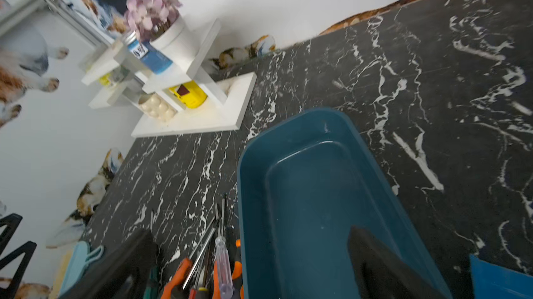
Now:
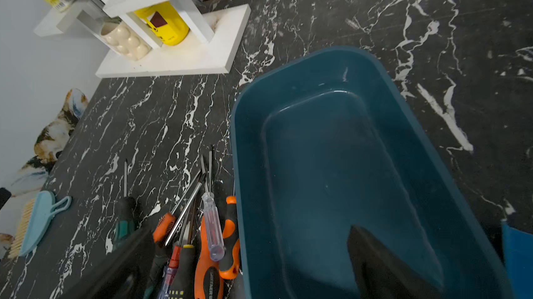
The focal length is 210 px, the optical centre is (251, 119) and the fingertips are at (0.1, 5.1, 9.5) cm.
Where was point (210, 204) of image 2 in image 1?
[222, 247]
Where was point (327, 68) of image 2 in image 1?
[312, 124]
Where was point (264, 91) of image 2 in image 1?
[264, 145]
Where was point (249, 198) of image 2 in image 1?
[251, 239]
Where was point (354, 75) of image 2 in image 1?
[334, 129]
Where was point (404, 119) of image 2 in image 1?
[370, 165]
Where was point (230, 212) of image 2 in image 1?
[239, 254]
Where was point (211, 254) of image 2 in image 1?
[221, 293]
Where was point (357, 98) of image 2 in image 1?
[342, 147]
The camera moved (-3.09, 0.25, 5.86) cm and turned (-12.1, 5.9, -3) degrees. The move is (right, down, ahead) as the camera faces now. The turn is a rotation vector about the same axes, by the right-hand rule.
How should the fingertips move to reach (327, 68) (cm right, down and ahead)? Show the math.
Match in image 1: (312, 124)
Lens distortion: small
With the camera's turn undone = (312, 124) rotated by (12.1, -5.9, 3) degrees = (291, 82)
Shift in x = 291 - 327 = -36 px
Pixels from centre = 291 - 251 = 40 px
Depth = (focal length · move right - pixels from centre · move ahead) / shift = (210 · (-3.09) - 40 · 5.86) / (-36) = (-648.9 - 234.4) / (-36) = -883.3 / (-36) = 24.5 cm
Right of the camera ≈ 8.9 cm
Down from the camera ≈ -5.6 cm
From the fingertips = (right, down, depth) - fingertips = (8.9, -5.6, 24.5) - (0.1, 5.1, 9.5) = (8.8, -10.7, 15.0) cm
Between the fingers? no
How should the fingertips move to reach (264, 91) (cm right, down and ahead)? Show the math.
Match in image 1: (264, 145)
Lens distortion: small
With the camera's turn undone = (264, 145) rotated by (12.1, -5.9, 3) degrees = (242, 101)
Shift in x = 242 - 264 = -22 px
Pixels from centre = 242 - 251 = -9 px
Depth = (focal length · move right - pixels from centre · move ahead) / shift = (210 · (-3.09) - (-9) · 5.86) / (-22) = (-648.9 - (-52.74)) / (-22) = -596.16 / (-22) = 27.1 cm
Right of the camera ≈ 1.7 cm
Down from the camera ≈ -3.4 cm
From the fingertips = (right, down, depth) - fingertips = (1.7, -3.4, 27.1) - (0.1, 5.1, 9.5) = (1.6, -8.5, 17.6) cm
Between the fingers? no
